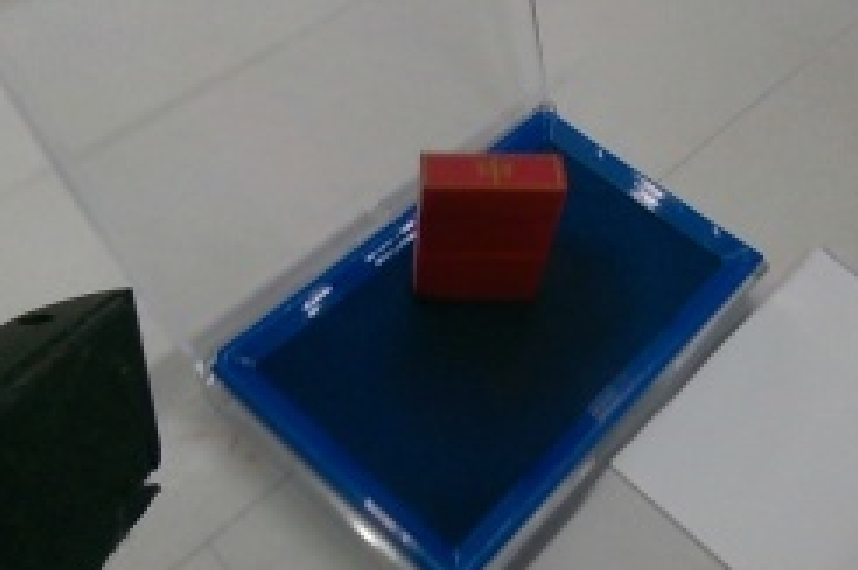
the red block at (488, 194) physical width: 32 mm
